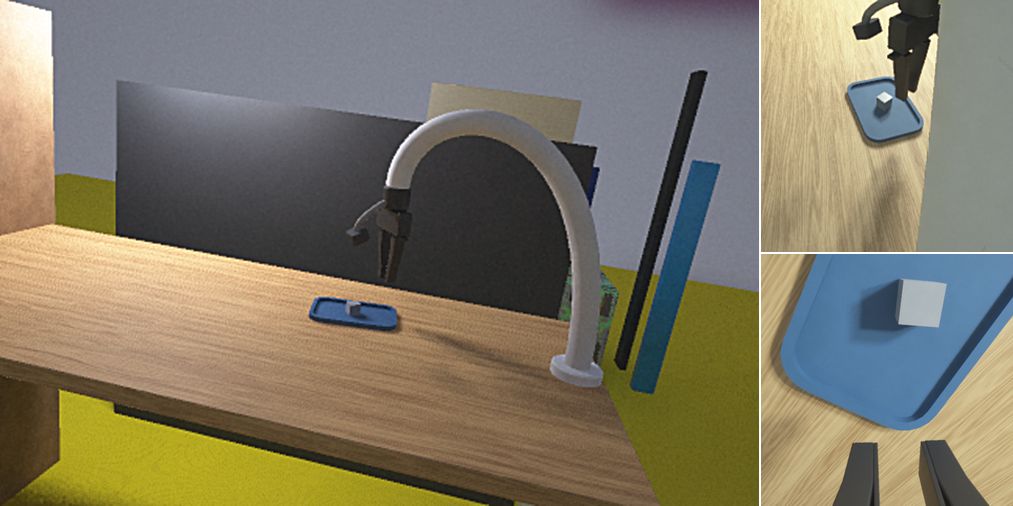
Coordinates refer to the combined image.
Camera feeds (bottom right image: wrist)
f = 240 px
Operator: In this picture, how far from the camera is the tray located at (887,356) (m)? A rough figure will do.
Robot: About 0.17 m.
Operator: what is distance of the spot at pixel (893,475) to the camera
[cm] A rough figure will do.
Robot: 22 cm.
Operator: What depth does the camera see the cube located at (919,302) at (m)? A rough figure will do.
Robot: 0.13 m, roughly.
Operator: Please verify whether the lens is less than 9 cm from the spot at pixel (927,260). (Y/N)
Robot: N
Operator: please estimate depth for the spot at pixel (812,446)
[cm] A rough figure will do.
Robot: Its depth is about 20 cm.
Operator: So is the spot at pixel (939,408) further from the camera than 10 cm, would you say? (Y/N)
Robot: Y
